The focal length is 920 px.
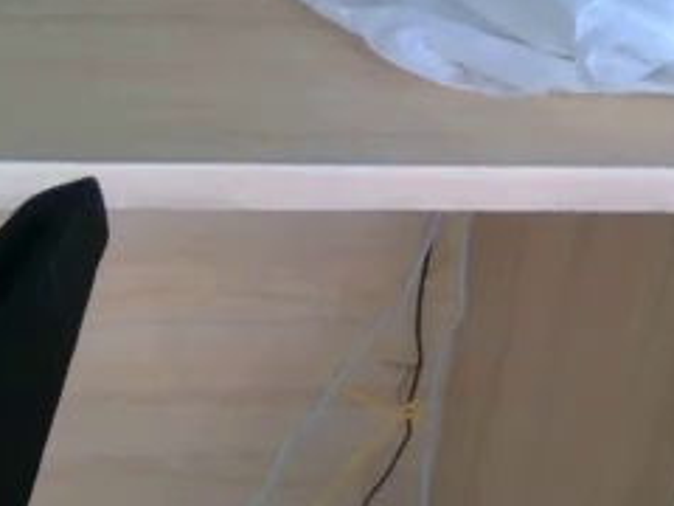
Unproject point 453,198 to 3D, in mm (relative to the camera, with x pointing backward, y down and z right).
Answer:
(-307, -18, 39)

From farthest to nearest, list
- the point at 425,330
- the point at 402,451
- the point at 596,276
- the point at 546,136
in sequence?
the point at 402,451 > the point at 425,330 > the point at 596,276 > the point at 546,136

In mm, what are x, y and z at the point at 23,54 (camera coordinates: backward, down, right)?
(-361, -76, -121)

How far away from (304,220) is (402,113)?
56.1cm

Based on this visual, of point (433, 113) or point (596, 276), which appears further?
point (596, 276)

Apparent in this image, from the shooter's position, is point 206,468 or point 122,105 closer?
point 122,105

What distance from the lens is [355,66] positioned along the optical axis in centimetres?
36.2

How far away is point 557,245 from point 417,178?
1.180 ft

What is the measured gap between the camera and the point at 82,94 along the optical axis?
13.22 inches

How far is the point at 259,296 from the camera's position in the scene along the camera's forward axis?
947 mm

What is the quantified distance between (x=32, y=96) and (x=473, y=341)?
60.2 cm

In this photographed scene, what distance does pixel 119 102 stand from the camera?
0.333m

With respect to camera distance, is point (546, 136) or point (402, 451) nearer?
point (546, 136)

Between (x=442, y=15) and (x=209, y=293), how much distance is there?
2.099ft

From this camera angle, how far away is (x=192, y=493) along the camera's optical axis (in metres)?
1.134

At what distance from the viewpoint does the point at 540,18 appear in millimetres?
291

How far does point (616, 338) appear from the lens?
538mm

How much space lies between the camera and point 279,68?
35.8cm

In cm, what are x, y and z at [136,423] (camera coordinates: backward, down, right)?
(-105.7, 19.4, -22.7)

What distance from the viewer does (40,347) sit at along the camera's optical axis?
111 millimetres

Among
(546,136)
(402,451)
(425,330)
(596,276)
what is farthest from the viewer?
(402,451)

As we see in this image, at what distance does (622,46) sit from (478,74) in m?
0.088

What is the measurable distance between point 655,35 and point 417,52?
100mm
